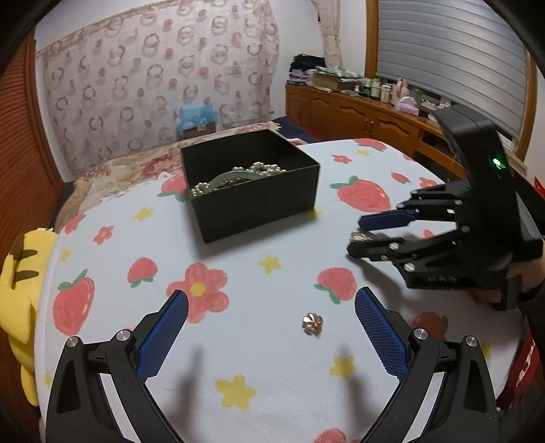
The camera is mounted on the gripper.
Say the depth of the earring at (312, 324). 13.9cm.
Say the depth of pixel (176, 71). About 130.9cm.
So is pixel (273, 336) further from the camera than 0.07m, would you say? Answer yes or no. yes
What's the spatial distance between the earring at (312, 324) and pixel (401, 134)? 138.5cm or so.
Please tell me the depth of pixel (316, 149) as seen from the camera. Roughly 35.6cm.
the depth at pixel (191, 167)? Somewhere near 25.3cm.
